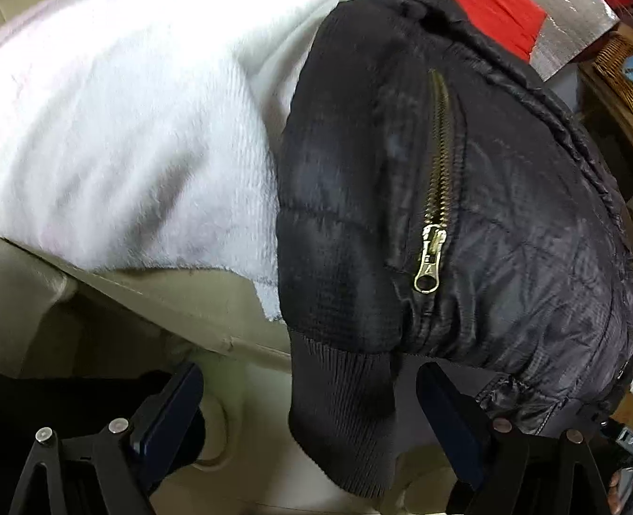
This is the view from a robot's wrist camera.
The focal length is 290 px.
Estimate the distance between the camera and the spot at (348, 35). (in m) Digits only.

0.108

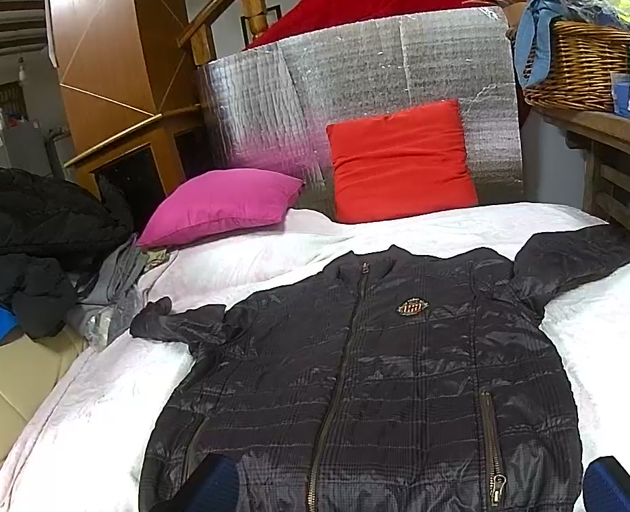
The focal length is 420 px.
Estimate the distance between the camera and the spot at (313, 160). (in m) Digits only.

1.392

